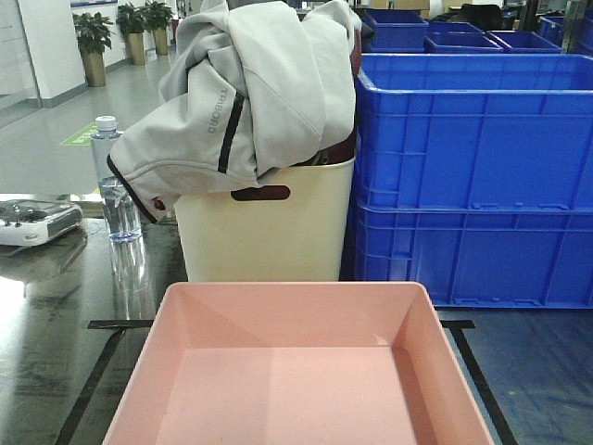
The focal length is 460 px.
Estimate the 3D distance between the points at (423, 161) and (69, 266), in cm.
62.2
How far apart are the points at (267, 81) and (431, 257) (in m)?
0.354
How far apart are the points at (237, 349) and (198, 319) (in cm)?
6.7
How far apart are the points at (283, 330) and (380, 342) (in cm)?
13.1
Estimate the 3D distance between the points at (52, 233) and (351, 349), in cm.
58.2
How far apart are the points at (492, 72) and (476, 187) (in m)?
0.332
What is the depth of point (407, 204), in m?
0.616
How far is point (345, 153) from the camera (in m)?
0.613
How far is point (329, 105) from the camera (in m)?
0.505
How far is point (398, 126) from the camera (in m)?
0.573
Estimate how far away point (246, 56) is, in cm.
46.0
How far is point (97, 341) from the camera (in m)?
0.633
